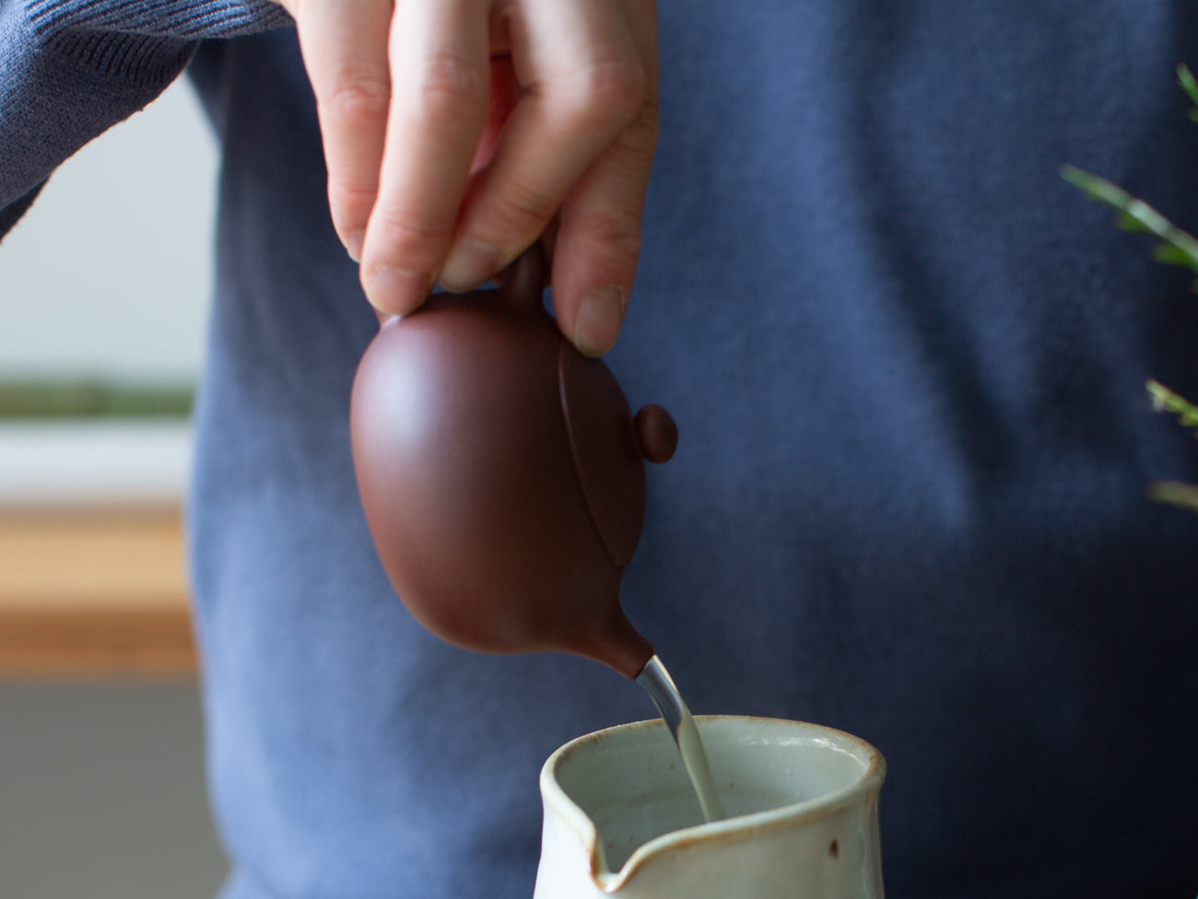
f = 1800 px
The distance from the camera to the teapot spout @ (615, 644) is 382 mm.
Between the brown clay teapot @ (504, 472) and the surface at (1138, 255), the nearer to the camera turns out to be the brown clay teapot @ (504, 472).
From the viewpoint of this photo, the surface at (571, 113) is 358 mm away.
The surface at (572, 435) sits 366 mm from the camera.
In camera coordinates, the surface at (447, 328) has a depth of 370 mm.
